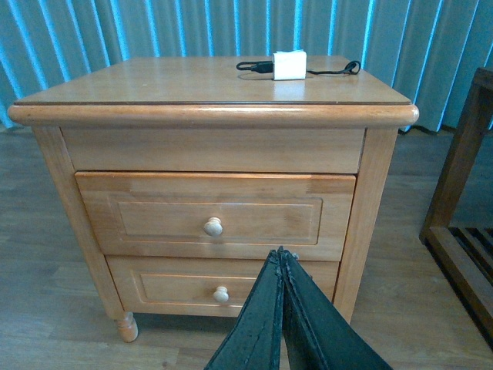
the knob at (212, 227) horizontal offset from tool tip (mm)	55 left
the drawer at (146, 213) lateral offset from the gripper axis (mm)	152 left
the knob at (212, 227) ahead of fingertips along the tool axis (mm)	258
